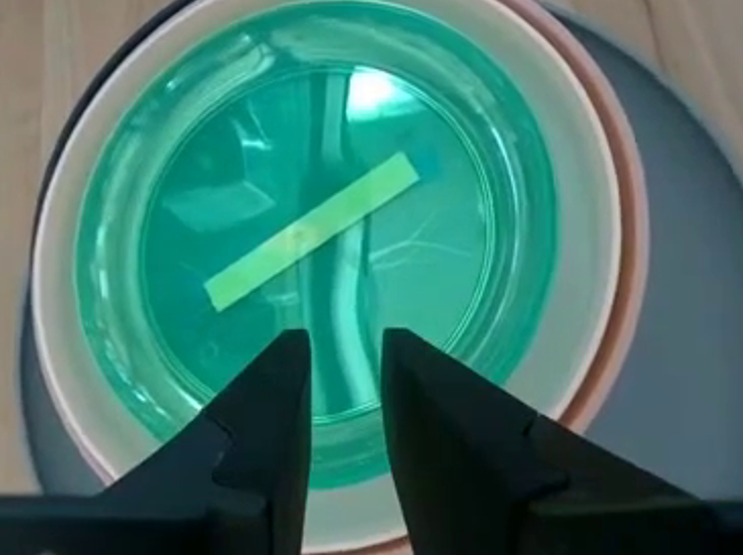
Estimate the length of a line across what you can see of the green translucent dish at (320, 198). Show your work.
Actual size ~ 15.2 cm
Edges: (117, 392), (513, 87)
Size in pixels = sqrt((513 - 117)**2 + (392 - 87)**2) = 500 px
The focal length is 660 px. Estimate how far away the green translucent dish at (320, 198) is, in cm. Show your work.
Distance = focal length * actual size / size in pixels = 660 * 15.2 / 500 = 20.1 cm
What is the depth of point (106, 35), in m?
0.307
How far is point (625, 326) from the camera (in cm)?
16.2
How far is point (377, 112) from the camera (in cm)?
21.5
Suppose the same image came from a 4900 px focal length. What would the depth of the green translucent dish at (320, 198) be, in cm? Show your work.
Distance = focal length * actual size / size in pixels = 4900 * 15.2 / 500 = 149.0 cm
